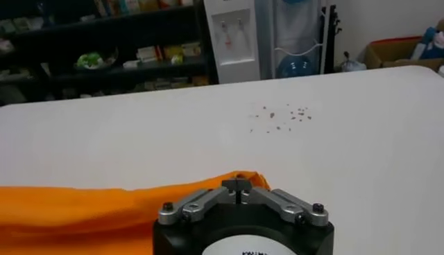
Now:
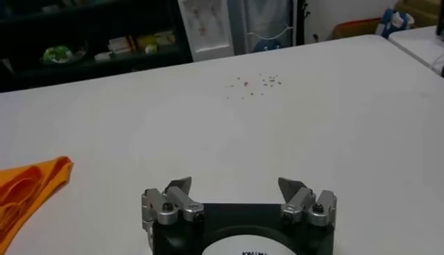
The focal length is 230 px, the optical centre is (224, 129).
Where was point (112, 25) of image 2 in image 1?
[142, 35]
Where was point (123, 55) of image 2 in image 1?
[150, 64]
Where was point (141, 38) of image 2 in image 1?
[168, 48]
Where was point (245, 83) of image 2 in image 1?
[272, 114]
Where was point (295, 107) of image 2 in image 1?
[326, 149]
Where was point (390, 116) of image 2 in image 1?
out of view
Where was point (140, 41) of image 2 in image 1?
[167, 50]
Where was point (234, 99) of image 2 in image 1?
[258, 132]
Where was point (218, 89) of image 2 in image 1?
[241, 118]
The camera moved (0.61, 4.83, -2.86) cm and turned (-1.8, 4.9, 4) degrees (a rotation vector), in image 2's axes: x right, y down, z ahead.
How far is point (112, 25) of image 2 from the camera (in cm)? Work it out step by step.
Match in image 1: (142, 35)
Lens distortion: small
Without the rotation = (142, 35) rotated by (1.8, -4.9, -4) degrees = (111, 30)
Parallax in y = 30 - 25 = 5 px, too small to triangulate
Estimated depth ≈ 180.5 cm
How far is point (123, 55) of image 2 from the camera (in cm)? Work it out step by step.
Match in image 1: (150, 64)
Lens distortion: small
Without the rotation = (150, 64) rotated by (1.8, -4.9, -4) degrees = (122, 60)
Parallax in y = 60 - 55 = 5 px, too small to triangulate
Estimated depth ≈ 176.6 cm
